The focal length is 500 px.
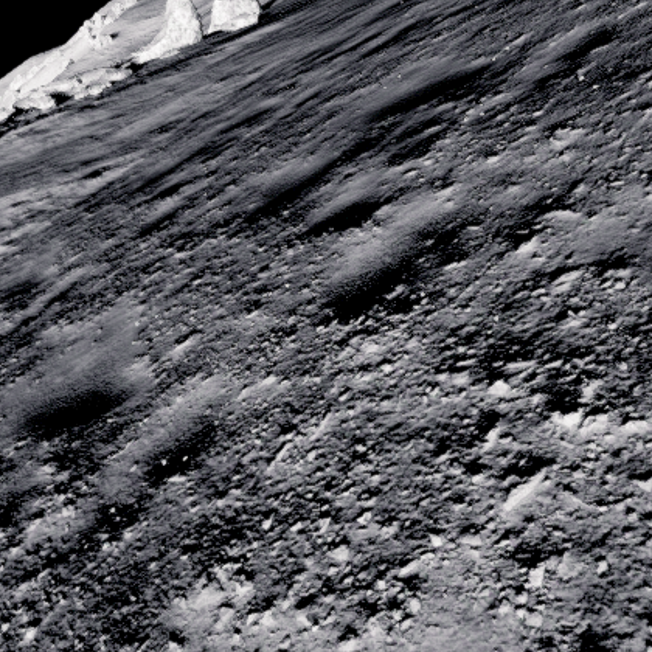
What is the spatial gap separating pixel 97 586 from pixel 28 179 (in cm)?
1192

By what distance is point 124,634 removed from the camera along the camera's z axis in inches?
80.3

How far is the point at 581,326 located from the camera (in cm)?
194

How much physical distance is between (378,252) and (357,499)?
1654 mm

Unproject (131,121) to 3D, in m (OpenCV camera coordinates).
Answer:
(-4.92, -5.20, 13.01)

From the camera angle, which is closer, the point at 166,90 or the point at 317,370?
the point at 317,370

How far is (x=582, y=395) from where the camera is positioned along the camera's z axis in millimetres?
1730

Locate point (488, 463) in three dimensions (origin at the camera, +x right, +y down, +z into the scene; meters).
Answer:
(0.58, 0.49, 1.74)

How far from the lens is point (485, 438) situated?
1.81 meters

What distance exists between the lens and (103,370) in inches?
153

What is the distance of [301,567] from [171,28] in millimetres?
24593

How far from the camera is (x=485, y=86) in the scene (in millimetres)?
4180

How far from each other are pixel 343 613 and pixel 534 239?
6.17 feet

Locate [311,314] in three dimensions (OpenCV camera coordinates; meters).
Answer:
(-0.08, -0.07, 2.98)

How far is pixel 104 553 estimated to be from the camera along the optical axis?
2.43 m

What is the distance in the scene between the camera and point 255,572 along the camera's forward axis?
6.32 ft

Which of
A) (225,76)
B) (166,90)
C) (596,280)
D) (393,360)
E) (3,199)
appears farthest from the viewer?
(166,90)

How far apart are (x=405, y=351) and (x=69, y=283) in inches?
203

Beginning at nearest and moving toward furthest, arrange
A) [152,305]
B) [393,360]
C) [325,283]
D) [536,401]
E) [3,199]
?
1. [536,401]
2. [393,360]
3. [325,283]
4. [152,305]
5. [3,199]

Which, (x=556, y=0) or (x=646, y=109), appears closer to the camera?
(x=646, y=109)

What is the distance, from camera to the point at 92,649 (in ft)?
6.78

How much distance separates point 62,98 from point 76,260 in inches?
668
